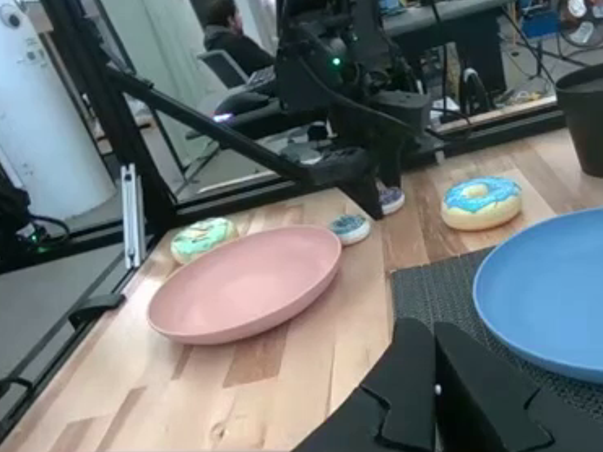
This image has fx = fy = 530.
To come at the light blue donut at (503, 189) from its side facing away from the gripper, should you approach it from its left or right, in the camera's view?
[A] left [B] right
[B] right
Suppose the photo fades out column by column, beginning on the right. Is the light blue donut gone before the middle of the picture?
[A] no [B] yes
[B] yes
